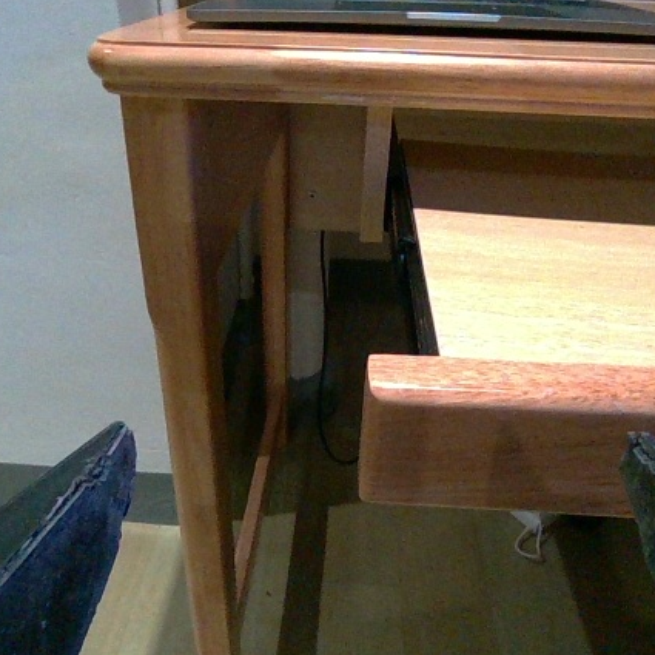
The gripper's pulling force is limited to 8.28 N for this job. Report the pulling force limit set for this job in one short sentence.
The pulling force limit is 8.28 N.
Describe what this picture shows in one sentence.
A wooden desk with a pulled-out drawer stands near a pale wall, with a laptop partly visible on top and two dark gripper fingers at the lower edges of the view.
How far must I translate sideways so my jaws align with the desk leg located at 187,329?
left by 9.5 cm
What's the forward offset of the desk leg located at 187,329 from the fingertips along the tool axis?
about 26.1 cm
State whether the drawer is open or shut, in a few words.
It is open.
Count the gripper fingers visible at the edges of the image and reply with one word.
Two
